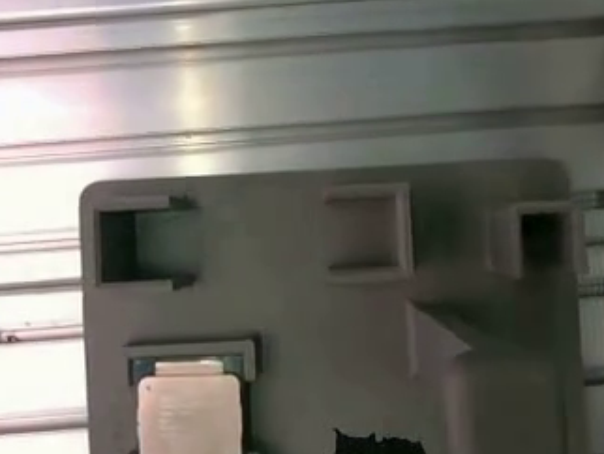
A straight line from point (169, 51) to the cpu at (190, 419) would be 6 inches long.
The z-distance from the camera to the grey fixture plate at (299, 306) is 13 inches.
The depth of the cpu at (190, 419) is 12 inches.
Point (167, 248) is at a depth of 13 inches.
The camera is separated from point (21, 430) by 13 inches.
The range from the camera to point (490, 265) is 13 inches.
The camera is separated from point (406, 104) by 13 inches.
